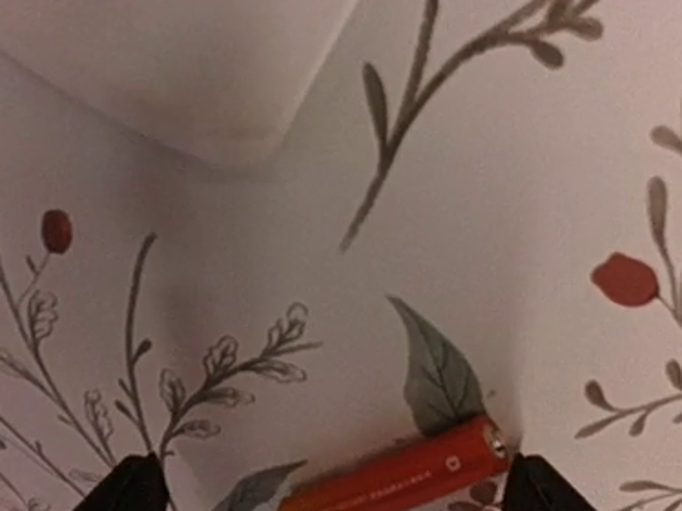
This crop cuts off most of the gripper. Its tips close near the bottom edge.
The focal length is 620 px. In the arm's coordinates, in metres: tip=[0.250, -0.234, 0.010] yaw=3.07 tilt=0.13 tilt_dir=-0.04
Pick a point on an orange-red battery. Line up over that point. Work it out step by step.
Orange-red battery: at (420, 473)
Going straight down, the gripper lands at: (341, 452)
Gap right in the image: about 0.014 m
Gap up in the image: about 0.001 m
Image right, in the arm's axes = (cos(yaw), sin(yaw)) = (cos(3.07), sin(3.07)) = (-0.997, 0.072)
Image up, in the arm's axes = (-sin(yaw), cos(yaw)) = (-0.072, -0.997)
Move = gap right * image right + gap up * image up = 0.014 * (-0.997, 0.072) + 0.001 * (-0.072, -0.997) = (-0.014, 0.000) m
Goal = tip + move = (0.250, -0.234) + (-0.014, 0.000) = (0.236, -0.234) m
Distance to move = sqrt((-0.014)^2 + 0.000^2) = 0.014 m
Lined up before the move (within 0.02 m)? 0.014 < 0.02, so yes
